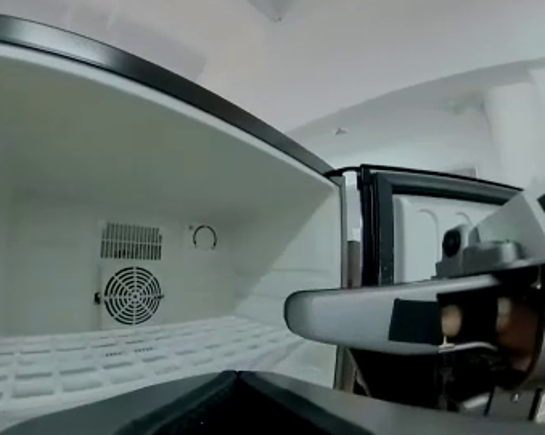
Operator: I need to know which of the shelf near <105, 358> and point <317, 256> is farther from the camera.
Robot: point <317, 256>
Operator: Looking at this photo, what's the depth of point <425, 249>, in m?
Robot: approx. 0.292 m
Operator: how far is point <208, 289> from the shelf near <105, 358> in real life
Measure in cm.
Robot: approx. 22.6 cm
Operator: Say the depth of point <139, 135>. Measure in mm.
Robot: approx. 170 mm
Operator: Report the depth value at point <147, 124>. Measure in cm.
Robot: approx. 15.8 cm
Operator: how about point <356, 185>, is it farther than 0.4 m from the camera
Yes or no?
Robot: no
